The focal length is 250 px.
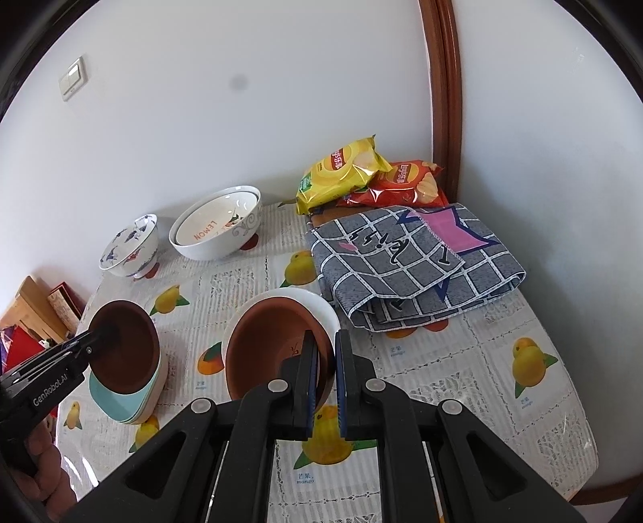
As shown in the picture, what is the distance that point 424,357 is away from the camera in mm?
251

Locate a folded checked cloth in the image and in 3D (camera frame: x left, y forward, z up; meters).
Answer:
[414, 262], at (-0.116, 0.314, 0.016)

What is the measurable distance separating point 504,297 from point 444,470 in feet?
1.03

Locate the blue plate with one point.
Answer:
(121, 402)

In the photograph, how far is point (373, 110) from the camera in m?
0.45

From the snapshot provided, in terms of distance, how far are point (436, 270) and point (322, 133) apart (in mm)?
377

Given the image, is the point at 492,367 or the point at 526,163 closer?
the point at 492,367

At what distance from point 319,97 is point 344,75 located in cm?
7.4

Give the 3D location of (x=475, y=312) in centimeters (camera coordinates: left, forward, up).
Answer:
(-19.0, 27.5, -4.9)

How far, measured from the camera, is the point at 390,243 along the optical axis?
333 mm

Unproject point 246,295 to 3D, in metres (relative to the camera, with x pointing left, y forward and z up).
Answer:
(0.120, 0.357, -0.031)

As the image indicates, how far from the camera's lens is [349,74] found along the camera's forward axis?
38.7cm

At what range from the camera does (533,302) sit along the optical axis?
37.1 centimetres

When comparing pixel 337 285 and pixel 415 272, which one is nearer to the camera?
pixel 337 285

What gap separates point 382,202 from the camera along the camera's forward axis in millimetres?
419

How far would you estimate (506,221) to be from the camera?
16.00 inches

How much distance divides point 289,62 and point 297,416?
0.55 m

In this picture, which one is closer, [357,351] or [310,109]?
[357,351]

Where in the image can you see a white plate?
[318,310]

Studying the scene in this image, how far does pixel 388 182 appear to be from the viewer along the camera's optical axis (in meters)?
0.41
